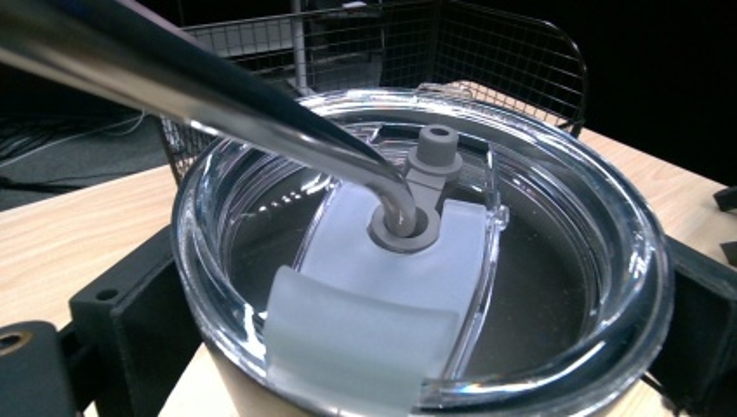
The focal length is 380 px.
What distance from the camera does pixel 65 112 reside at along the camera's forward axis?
1588 mm

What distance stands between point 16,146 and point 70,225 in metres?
1.792

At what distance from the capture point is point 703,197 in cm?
43.6

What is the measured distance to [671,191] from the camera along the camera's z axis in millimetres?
443

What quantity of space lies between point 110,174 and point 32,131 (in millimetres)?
608

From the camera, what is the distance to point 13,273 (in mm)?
308

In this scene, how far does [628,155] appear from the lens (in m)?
0.505

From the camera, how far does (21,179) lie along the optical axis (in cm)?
144.3

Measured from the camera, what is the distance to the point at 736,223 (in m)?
0.402

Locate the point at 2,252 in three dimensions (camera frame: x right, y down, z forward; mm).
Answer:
(-318, 38, 325)

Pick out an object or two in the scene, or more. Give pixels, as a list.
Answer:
- clear lid (418,252)
- metal straw (200,86)

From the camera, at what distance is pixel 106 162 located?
5.122ft

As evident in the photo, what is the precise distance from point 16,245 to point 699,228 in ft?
2.177

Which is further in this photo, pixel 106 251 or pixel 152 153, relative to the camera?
pixel 152 153

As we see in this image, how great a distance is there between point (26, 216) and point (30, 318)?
14.1 cm

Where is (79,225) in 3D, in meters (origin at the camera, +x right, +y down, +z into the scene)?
(-0.276, 0.015, 0.356)
